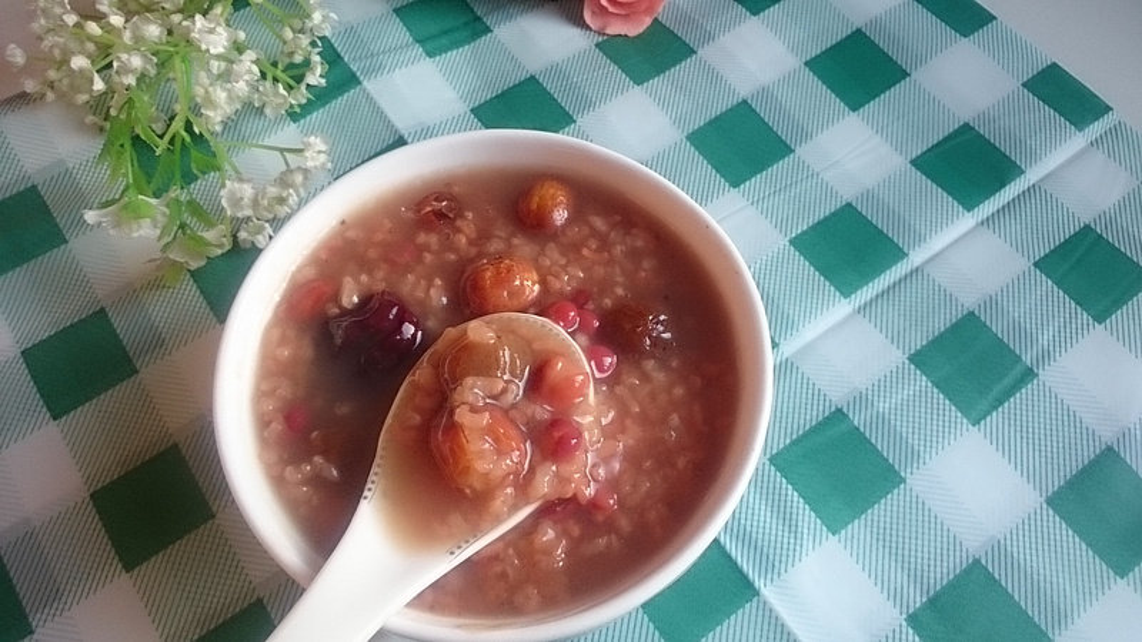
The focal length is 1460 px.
The longest measurement of the white artificial flower at x=130, y=217 is around 2.0 centimetres.
